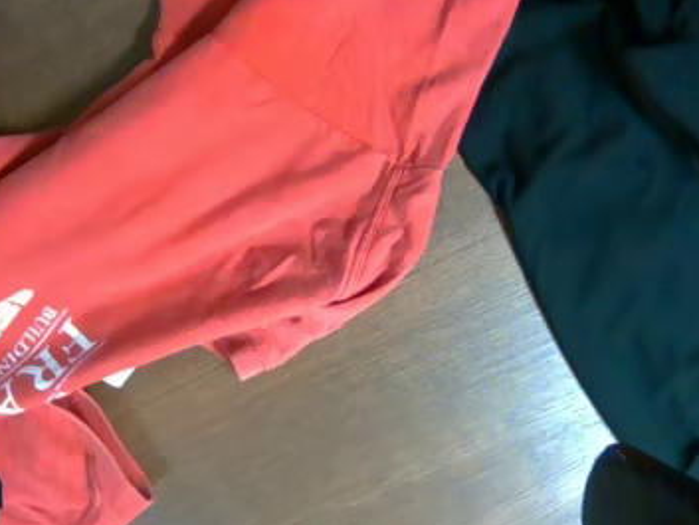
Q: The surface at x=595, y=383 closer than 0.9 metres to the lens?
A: Yes
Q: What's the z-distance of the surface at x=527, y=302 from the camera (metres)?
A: 0.374 metres
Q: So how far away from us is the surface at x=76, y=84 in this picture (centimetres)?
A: 34.5 centimetres
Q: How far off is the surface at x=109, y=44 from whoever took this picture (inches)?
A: 13.5 inches
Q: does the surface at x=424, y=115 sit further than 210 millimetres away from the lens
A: Yes
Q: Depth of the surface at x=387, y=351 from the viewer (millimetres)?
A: 373 millimetres
